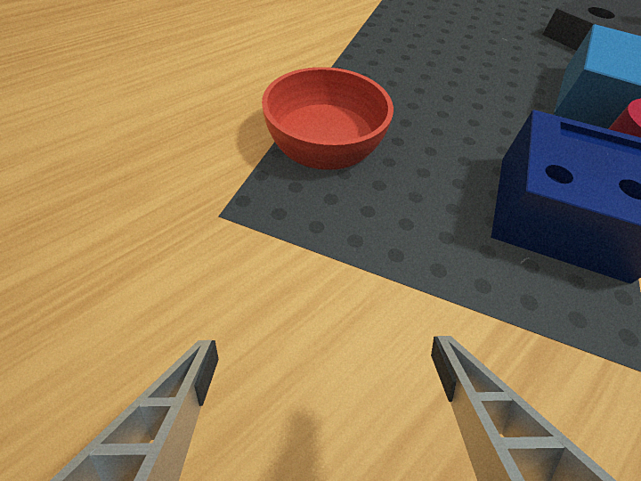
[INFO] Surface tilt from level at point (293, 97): 71 degrees
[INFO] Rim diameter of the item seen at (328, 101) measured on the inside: 2.8 inches
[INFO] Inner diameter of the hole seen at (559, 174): 0.5 inches
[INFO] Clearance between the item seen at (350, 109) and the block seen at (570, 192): 2.8 inches
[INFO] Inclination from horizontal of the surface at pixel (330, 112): 0 degrees
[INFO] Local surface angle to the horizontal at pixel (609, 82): 90 degrees
